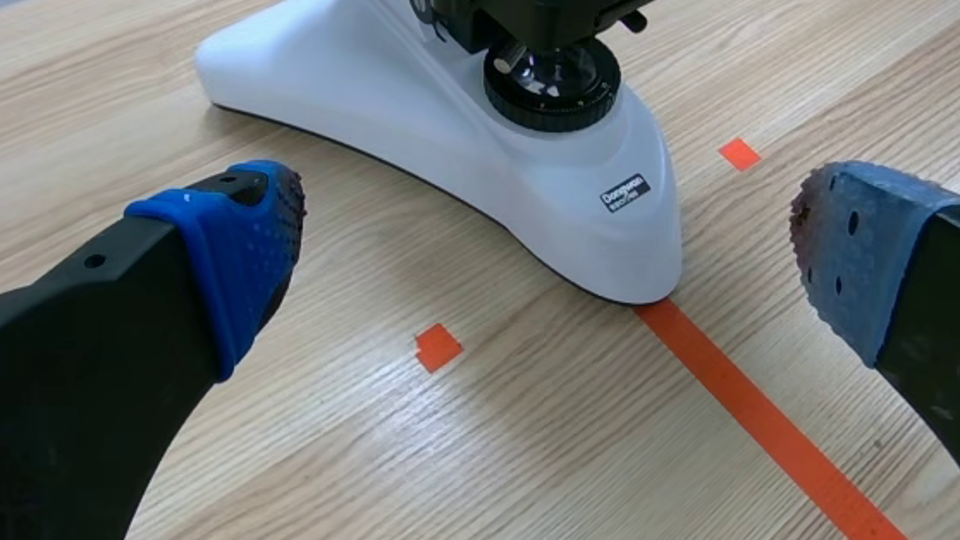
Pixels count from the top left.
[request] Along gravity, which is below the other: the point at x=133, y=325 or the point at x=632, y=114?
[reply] point at x=632, y=114
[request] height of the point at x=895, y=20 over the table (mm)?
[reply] 0
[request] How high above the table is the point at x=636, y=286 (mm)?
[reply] 25
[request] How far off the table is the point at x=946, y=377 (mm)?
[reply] 223
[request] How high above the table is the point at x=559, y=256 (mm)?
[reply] 33
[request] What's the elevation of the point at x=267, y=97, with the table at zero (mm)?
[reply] 33
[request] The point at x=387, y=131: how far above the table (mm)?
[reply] 40
